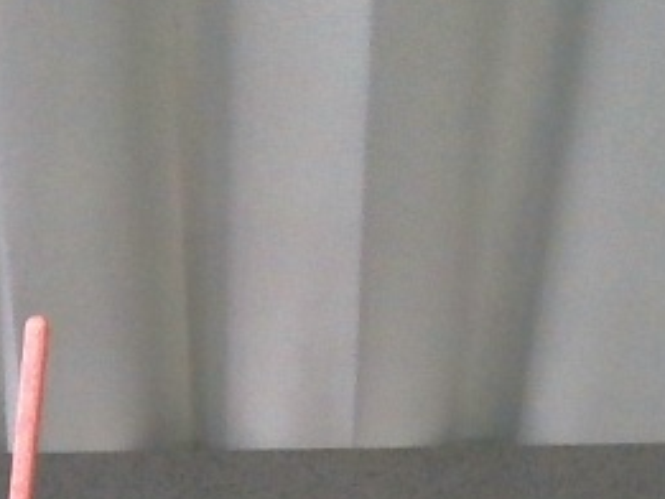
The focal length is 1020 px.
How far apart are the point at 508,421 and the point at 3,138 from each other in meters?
0.372

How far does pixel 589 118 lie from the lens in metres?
0.599

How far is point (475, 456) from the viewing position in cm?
65.5

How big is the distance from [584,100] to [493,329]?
6.00 inches

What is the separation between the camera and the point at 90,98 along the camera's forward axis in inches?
21.53

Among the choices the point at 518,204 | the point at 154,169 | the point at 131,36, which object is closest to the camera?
the point at 131,36

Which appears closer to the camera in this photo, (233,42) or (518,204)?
(233,42)

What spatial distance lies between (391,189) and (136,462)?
23.1 cm

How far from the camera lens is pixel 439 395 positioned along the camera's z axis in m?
0.662

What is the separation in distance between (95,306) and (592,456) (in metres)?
0.329

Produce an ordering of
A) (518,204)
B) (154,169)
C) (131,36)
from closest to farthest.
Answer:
(131,36)
(154,169)
(518,204)

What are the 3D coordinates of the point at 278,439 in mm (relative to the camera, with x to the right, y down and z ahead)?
(-35, 124, 656)

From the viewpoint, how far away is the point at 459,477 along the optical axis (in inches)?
24.89

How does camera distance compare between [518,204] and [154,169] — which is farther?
[518,204]

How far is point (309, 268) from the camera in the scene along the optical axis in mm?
604

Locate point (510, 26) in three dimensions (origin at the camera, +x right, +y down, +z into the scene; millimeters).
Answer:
(93, -117, 579)

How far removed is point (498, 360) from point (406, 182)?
0.152 m

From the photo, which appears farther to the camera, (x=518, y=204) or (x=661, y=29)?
(x=518, y=204)

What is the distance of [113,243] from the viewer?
0.586 meters

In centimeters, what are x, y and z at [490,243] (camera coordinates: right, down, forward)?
(9.3, -0.2, 63.5)

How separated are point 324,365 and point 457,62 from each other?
193 mm

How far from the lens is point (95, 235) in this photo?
0.581 m

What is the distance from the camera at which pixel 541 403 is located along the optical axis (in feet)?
2.217
